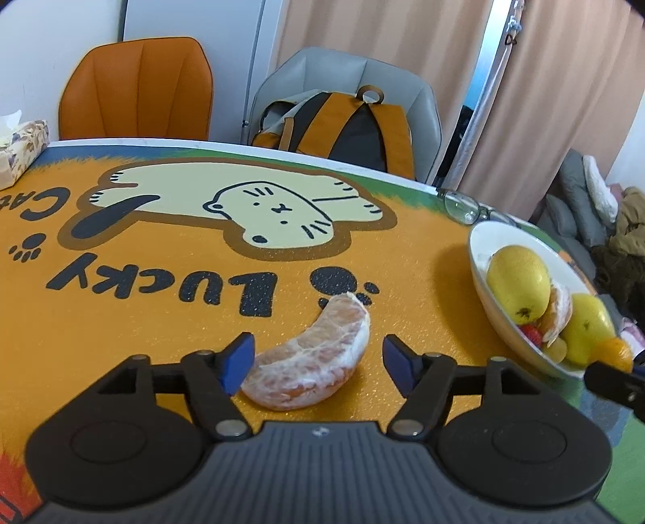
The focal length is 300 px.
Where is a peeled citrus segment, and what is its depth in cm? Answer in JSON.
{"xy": [311, 363], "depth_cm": 13.9}
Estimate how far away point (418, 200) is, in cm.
37.3
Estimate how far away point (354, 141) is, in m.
0.591
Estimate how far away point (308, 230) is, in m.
0.267
